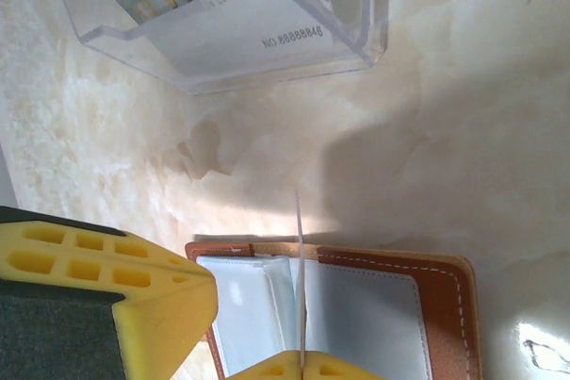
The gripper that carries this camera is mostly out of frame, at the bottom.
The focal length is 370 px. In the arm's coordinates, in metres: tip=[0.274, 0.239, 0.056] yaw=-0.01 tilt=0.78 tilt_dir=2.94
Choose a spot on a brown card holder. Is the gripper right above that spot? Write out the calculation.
Brown card holder: pixel (445, 278)
Spot straight below the gripper: (390, 310)
Error right in the picture: about 0.016 m
Error up in the picture: about 0.016 m
Picture right, in the arm's axes = (cos(yaw), sin(yaw)) = (cos(-0.01), sin(-0.01)) = (1.000, -0.010)
Picture up, in the arm's axes = (-sin(yaw), cos(yaw)) = (0.010, 1.000)
Move = error right * picture right + error up * picture up = 0.016 * (1.000, -0.010) + 0.016 * (0.010, 1.000) = (0.016, 0.016) m
Goal = tip + move = (0.274, 0.239) + (0.016, 0.016) = (0.290, 0.255) m
Distance to move = sqrt(0.016^2 + 0.016^2) = 0.023 m
Lined up (within 0.02 m)? 0.023 >= 0.02, so no
